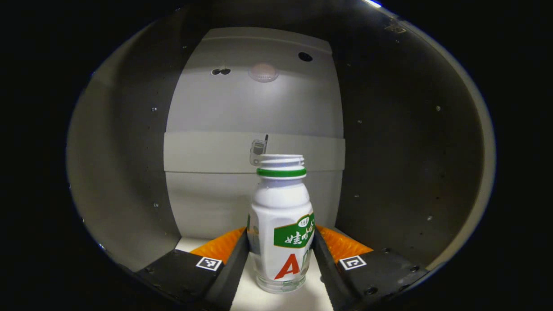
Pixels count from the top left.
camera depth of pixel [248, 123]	9.7 in
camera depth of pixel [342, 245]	3.2 in
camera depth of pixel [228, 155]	9.3 in
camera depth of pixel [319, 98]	11.1 in
